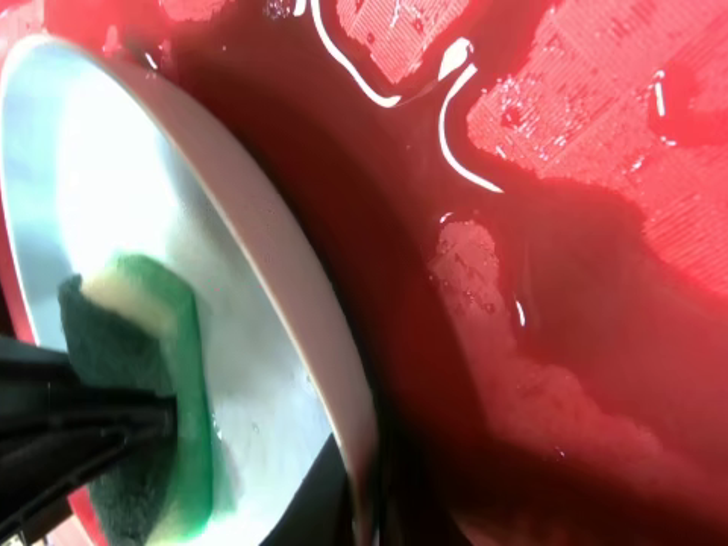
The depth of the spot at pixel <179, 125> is 9cm.
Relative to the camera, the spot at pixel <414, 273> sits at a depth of 8cm.
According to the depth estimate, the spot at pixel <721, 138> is 5cm from the camera.
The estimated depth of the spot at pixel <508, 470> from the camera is 8cm.
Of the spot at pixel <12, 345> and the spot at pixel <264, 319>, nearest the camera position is the spot at pixel <264, 319>.
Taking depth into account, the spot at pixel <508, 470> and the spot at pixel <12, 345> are 13cm apart.
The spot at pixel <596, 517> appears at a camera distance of 7cm.
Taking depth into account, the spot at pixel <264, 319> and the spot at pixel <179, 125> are 5cm apart.
